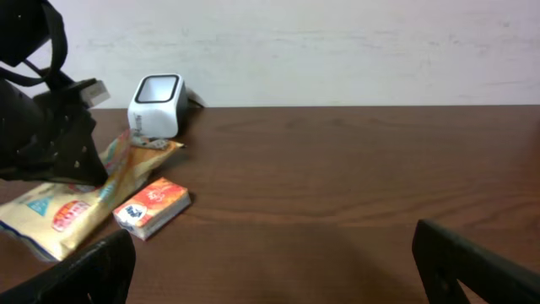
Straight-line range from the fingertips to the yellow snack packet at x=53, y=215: 31.4 centimeters.
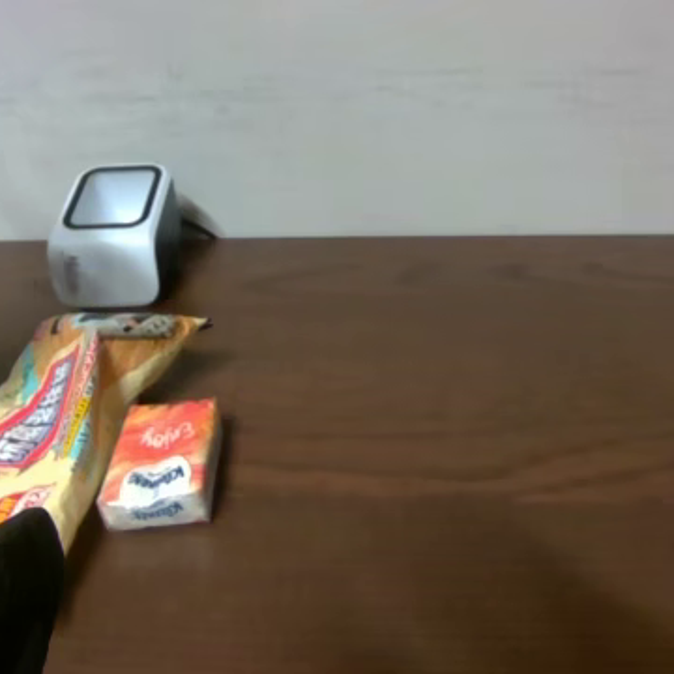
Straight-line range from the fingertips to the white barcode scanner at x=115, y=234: 44.1 centimeters.
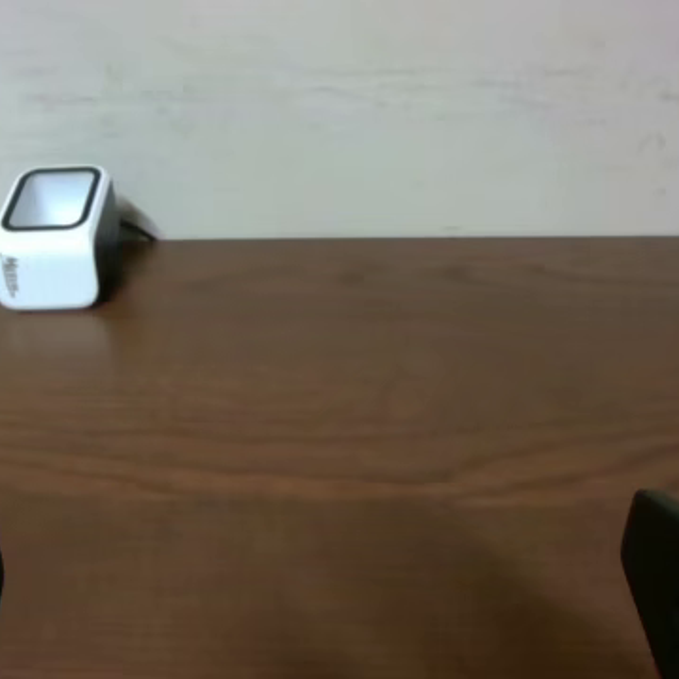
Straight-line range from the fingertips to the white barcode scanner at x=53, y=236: 44.0 centimeters.
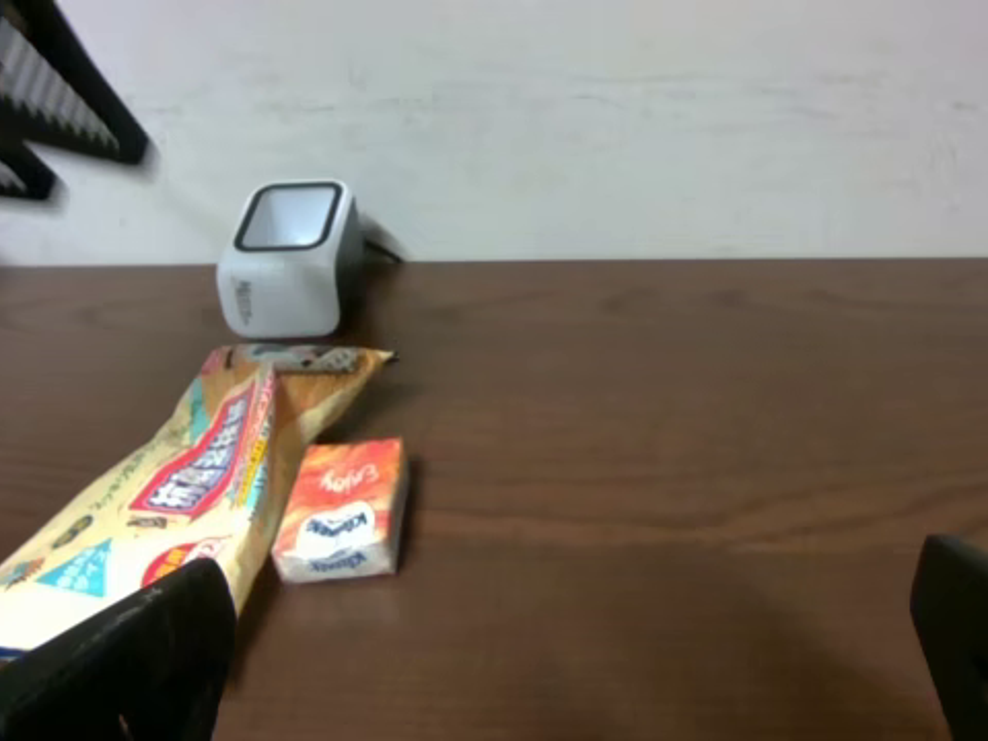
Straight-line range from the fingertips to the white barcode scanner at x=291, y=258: 44.1 centimeters.
